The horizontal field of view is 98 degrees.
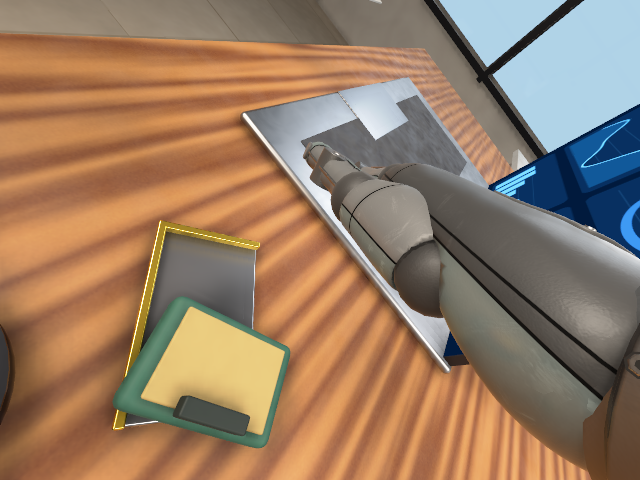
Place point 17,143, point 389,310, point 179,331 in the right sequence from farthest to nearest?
point 389,310
point 17,143
point 179,331

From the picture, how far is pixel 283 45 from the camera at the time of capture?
0.61 meters

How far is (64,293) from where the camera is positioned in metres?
0.23

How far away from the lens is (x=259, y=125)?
0.43 metres

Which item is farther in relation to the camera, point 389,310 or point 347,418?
point 389,310

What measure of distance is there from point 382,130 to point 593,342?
0.70 meters

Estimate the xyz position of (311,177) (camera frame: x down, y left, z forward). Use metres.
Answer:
(-0.037, 0.005, 0.164)

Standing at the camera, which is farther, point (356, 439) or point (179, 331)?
point (356, 439)

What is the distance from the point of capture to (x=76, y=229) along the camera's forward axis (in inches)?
9.95

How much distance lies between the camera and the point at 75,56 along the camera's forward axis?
32.0 cm

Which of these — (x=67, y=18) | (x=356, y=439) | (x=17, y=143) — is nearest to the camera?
(x=17, y=143)

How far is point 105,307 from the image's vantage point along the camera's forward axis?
0.794ft

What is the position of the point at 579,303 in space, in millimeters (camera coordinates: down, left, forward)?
(12, -48, 51)

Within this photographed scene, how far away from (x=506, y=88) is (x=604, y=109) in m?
0.72

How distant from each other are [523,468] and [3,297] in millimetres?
757

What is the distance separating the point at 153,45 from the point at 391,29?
3.01m

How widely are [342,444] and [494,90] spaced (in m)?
2.98

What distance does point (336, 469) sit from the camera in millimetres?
301

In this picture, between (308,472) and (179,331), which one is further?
(308,472)

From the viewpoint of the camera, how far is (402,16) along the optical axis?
257.1cm

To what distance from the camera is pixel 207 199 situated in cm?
34.4

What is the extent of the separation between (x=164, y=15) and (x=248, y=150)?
1.68m

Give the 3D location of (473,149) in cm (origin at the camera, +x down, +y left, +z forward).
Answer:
(-39.6, -67.2, 121.3)
